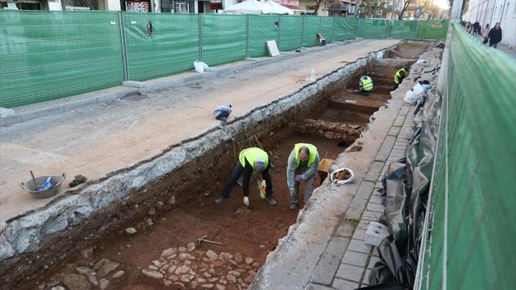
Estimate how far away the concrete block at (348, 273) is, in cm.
362.5
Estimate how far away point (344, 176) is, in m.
5.61
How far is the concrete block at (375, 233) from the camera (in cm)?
391.8
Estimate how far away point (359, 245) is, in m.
4.00
